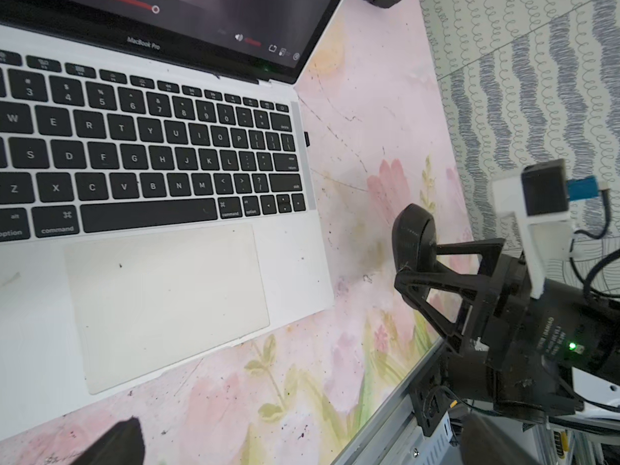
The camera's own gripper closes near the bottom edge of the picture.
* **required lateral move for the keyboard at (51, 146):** left
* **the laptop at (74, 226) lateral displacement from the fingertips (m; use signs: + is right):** -0.136
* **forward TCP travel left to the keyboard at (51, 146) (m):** 0.141
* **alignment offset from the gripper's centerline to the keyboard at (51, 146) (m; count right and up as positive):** -0.147, 0.047
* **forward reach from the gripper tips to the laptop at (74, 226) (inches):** 4.9
